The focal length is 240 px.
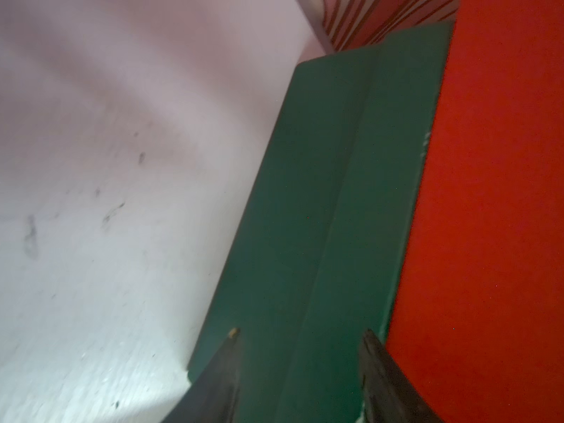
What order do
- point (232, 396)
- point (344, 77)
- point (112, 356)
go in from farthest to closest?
point (344, 77), point (112, 356), point (232, 396)

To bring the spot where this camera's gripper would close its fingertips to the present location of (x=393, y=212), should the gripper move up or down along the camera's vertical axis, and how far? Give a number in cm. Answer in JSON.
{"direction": "up", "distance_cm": 4.9}

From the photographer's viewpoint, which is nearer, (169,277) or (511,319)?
(511,319)

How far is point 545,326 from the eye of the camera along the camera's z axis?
0.08 meters

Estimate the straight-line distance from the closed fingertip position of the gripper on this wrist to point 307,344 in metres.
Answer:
0.03

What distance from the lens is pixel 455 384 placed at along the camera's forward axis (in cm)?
8.9

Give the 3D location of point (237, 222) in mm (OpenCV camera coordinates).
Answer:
(-34, 8, 186)

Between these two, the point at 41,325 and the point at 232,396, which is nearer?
the point at 232,396

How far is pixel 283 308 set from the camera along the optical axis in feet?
0.46

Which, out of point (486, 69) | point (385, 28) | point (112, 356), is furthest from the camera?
point (385, 28)

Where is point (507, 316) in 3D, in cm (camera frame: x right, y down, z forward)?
(8.7, 3.8, 8.6)

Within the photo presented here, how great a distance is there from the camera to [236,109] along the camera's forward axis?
16.8 cm

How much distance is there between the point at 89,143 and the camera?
0.373 ft

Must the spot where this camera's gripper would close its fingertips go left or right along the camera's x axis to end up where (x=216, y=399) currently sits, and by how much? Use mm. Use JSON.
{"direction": "left", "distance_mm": 25}

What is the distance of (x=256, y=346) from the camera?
145 mm

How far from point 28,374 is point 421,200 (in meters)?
0.19

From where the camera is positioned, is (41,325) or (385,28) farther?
(385,28)

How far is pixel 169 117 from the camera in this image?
0.14m

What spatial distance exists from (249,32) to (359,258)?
159 mm

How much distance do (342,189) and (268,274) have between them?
0.227 feet

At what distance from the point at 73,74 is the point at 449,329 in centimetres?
18.8

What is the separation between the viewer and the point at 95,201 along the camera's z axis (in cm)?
11.9

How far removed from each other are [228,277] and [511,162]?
0.17 metres

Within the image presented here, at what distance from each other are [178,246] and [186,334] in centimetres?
6.0

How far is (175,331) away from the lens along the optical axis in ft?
0.53

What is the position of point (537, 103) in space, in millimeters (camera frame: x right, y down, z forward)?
(109, -43, 93)

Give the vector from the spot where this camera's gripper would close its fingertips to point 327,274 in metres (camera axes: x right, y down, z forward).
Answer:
(0.018, -0.017, 0.031)
